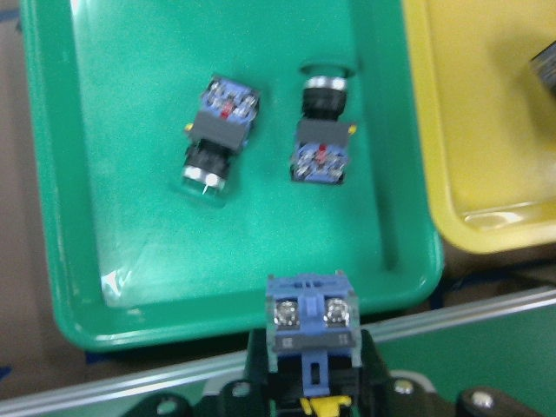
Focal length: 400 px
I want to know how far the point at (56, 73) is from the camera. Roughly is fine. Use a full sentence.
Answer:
The distance between the lens and the point at (56, 73) is 28 cm.
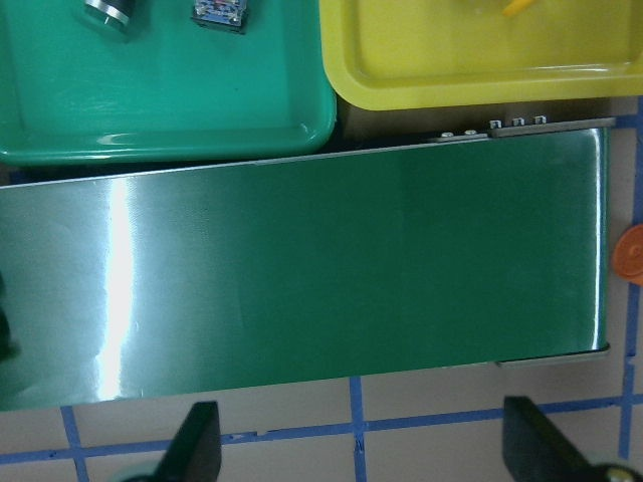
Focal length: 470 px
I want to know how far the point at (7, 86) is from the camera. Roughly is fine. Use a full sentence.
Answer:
The distance between the lens and the point at (7, 86) is 33 cm.
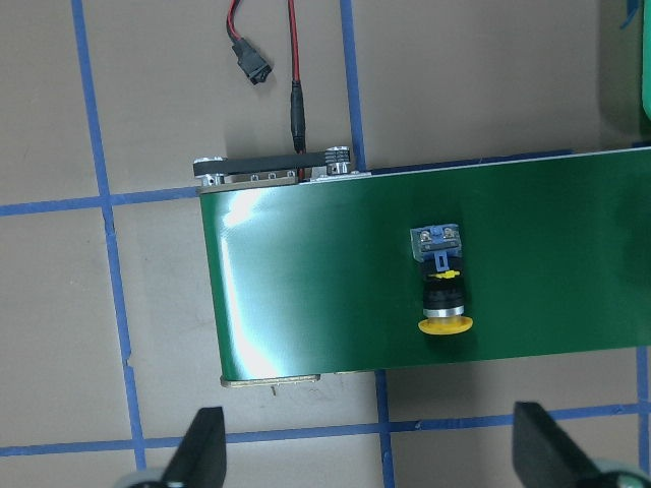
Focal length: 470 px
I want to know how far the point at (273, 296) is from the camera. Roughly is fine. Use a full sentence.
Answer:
The distance between the lens and the point at (273, 296) is 37 cm.
